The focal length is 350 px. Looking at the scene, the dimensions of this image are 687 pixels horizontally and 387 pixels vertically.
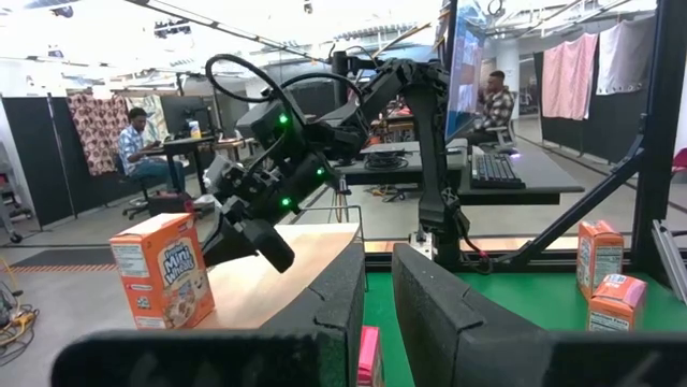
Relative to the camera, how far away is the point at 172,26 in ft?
16.52

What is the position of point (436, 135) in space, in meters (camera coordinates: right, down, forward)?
(0.167, -0.113, 0.647)

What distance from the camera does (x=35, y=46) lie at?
14.903 ft

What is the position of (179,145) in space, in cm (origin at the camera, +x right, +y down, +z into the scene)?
(-187.5, -57.6, 389.3)

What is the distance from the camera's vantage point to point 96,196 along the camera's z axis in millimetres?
4949

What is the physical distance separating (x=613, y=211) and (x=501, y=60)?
2.68 meters

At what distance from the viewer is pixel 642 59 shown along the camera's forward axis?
12.134 ft

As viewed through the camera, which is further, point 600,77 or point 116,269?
point 600,77

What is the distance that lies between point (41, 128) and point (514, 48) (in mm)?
6292

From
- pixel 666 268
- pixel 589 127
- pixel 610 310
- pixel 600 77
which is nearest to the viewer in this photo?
pixel 610 310

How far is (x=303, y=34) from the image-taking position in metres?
5.03

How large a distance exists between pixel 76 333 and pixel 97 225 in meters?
2.71

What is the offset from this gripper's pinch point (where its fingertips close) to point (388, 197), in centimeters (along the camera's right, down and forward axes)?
(47.4, -1.5, 396.6)

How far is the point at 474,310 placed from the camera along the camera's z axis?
0.212 ft

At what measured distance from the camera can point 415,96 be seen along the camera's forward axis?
631mm

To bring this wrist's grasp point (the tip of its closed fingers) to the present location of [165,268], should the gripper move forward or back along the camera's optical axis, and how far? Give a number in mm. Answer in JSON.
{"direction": "forward", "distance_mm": 245}

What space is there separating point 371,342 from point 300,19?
537.0cm

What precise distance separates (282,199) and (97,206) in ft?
19.00

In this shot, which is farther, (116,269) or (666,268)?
(116,269)

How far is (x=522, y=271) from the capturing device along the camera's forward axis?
697mm

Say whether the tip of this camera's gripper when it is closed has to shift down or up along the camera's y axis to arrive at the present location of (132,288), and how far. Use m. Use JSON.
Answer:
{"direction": "down", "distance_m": 0.068}

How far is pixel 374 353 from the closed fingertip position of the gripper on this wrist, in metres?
0.28

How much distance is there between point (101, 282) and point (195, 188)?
1.92 m

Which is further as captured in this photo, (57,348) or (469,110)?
(57,348)

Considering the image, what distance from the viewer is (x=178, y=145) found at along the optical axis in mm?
3886

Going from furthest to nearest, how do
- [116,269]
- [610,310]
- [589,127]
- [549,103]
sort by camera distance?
[549,103] > [589,127] > [116,269] > [610,310]

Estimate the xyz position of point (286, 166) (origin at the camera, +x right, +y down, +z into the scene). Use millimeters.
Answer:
(-77, -39, 441)
